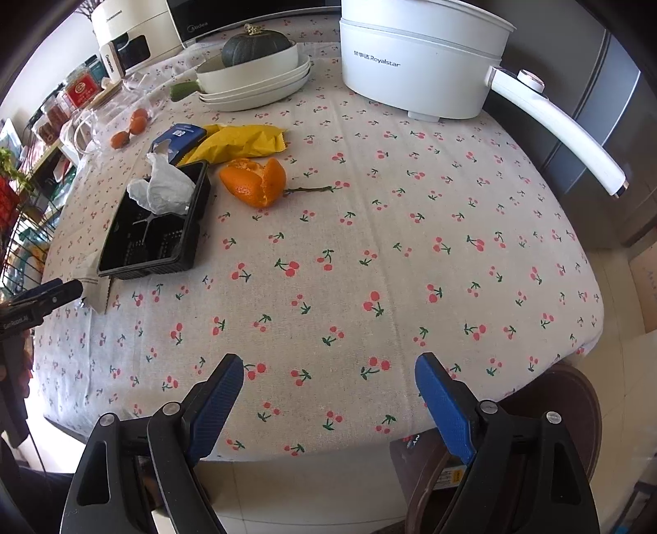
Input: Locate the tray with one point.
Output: column 156, row 229
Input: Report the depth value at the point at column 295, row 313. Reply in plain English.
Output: From the look of it, the point at column 295, row 313 is 165 mm from the camera.
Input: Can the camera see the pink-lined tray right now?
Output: No.
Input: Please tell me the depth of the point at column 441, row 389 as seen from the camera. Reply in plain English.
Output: The camera depth at the point at column 441, row 389 is 82 mm.
